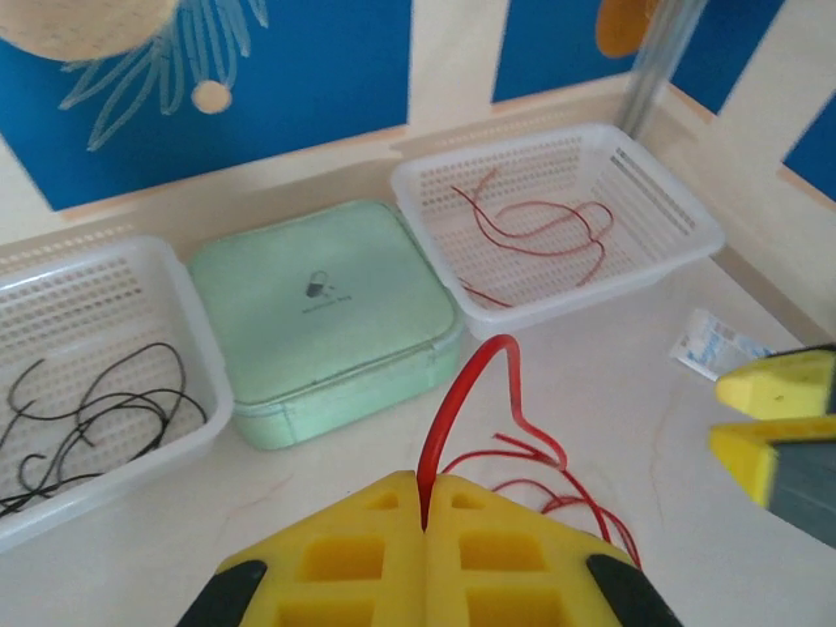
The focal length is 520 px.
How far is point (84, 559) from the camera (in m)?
0.458
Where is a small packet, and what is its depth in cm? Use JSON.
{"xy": [712, 349], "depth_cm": 62.1}
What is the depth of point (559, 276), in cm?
68.1
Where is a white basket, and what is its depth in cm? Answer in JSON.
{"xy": [662, 229], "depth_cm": 67.3}
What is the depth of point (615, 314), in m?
0.656
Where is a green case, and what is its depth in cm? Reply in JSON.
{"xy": [335, 320], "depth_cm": 51.8}
